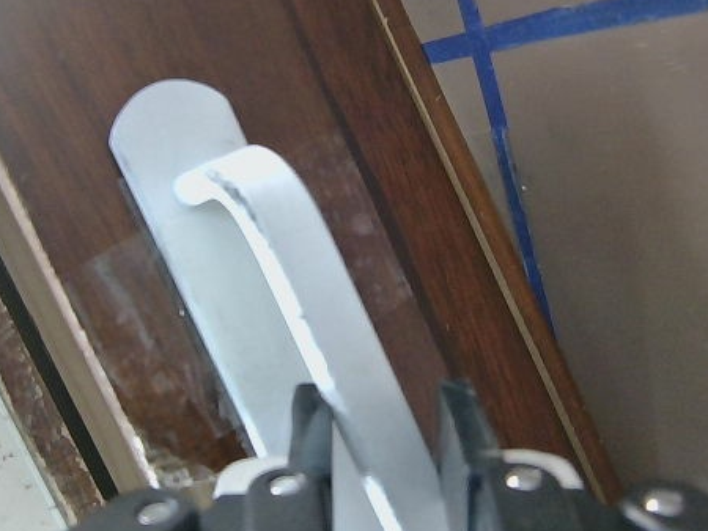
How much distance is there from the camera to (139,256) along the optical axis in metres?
0.158

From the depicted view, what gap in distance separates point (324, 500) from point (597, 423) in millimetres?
248

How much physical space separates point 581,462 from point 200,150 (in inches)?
9.59

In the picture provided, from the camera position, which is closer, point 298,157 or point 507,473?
point 507,473

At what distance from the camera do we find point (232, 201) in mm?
140

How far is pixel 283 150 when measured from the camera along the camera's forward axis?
0.175 m

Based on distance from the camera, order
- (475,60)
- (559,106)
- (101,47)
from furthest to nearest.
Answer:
(475,60)
(559,106)
(101,47)

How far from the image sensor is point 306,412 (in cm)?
13.6

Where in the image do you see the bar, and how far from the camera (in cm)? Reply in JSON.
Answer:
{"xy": [290, 270], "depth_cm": 13.7}

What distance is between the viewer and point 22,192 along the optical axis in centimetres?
15.0

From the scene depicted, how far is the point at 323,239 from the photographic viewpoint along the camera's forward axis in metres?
0.141

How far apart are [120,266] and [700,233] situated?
19.1cm

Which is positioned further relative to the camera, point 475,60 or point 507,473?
point 475,60

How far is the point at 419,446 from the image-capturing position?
5.83 inches

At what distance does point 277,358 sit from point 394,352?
0.121ft

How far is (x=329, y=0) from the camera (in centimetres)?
29.5

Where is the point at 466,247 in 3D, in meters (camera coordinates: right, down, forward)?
(0.047, -0.008, 0.312)

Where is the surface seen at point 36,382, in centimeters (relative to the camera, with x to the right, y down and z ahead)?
(-9.9, 3.7, 22.9)
